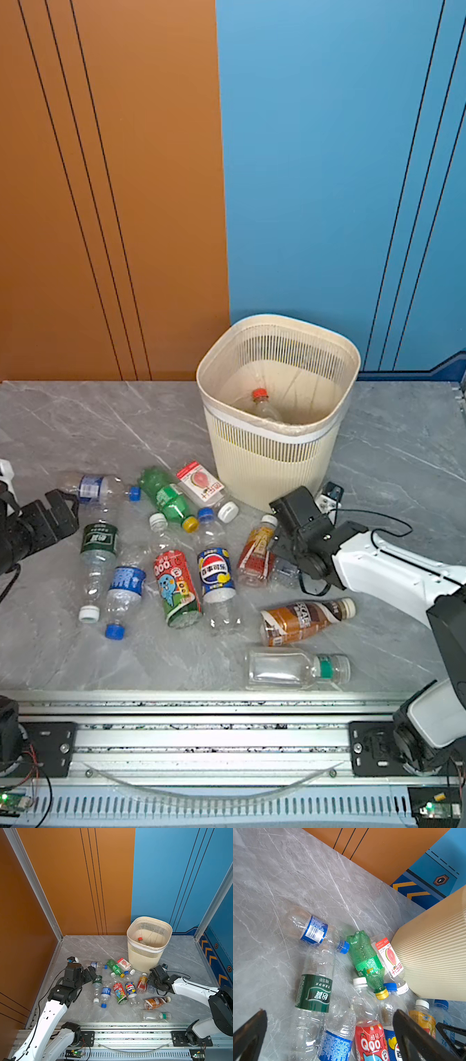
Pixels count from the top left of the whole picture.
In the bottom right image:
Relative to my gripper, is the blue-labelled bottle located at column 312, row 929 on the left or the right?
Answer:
Left, as far as I can tell.
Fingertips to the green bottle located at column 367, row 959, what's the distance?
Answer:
Distance is 0.227 meters.
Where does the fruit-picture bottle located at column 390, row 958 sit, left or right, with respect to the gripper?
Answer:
My answer: right.
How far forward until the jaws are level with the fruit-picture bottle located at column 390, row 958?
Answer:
0.230 meters ahead.
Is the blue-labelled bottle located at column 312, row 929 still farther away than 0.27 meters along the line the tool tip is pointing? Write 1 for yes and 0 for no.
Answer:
0
